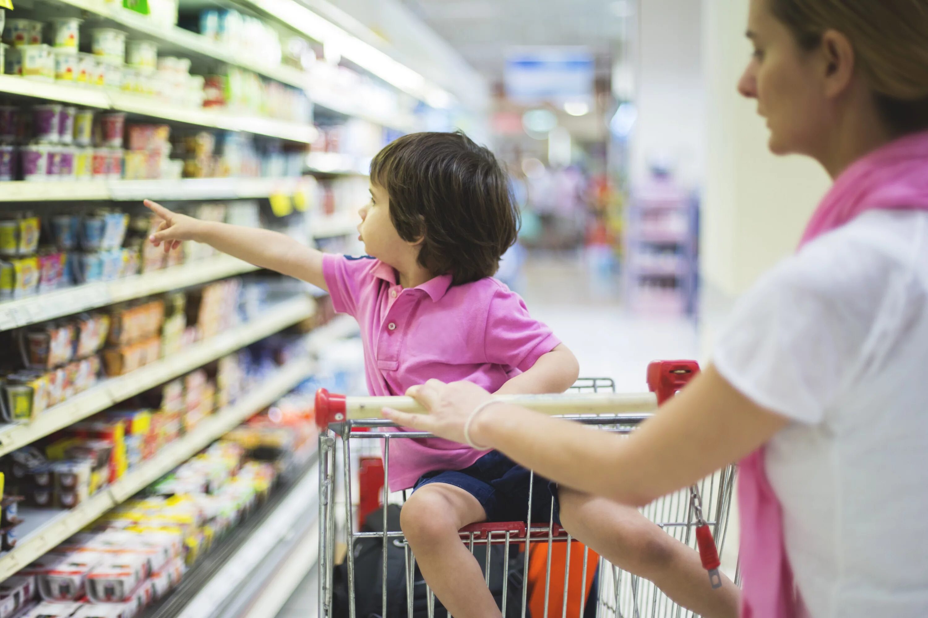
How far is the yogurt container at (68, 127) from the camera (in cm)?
218.2
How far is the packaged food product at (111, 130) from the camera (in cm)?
238.3
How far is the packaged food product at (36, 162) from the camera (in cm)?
202.0
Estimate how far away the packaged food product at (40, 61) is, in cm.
198.3
